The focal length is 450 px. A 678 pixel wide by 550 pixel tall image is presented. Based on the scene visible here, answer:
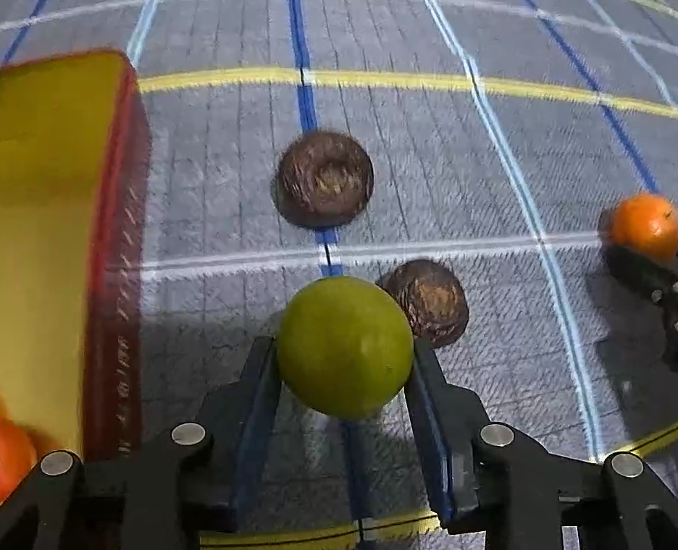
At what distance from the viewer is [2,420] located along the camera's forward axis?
11.8cm

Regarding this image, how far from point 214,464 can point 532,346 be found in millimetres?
146

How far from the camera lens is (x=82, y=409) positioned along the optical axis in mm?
99

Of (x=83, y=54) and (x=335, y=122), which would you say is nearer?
(x=83, y=54)

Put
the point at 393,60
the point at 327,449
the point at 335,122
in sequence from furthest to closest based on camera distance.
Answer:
the point at 393,60, the point at 335,122, the point at 327,449

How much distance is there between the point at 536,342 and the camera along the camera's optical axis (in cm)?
17.7

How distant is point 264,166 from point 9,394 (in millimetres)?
153

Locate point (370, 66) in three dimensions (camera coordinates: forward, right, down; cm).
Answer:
(23.9, 1.9, -12.2)

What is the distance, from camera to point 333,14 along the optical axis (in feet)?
0.852

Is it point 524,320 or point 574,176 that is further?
point 574,176

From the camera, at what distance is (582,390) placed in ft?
0.555

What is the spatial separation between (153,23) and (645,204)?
313mm

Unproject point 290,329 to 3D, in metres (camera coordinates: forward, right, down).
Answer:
(0.106, -0.012, 0.013)

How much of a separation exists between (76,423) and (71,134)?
144 millimetres

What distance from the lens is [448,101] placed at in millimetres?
233

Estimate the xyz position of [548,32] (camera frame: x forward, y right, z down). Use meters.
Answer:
(0.291, 0.171, -0.192)

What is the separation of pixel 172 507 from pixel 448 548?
0.121 metres

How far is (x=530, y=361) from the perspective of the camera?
0.173 metres

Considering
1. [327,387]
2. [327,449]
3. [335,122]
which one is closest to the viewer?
[327,387]

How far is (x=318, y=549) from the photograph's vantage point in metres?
0.133

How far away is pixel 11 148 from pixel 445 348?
0.238m

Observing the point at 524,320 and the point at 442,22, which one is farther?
the point at 442,22

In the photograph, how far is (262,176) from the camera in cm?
19.6
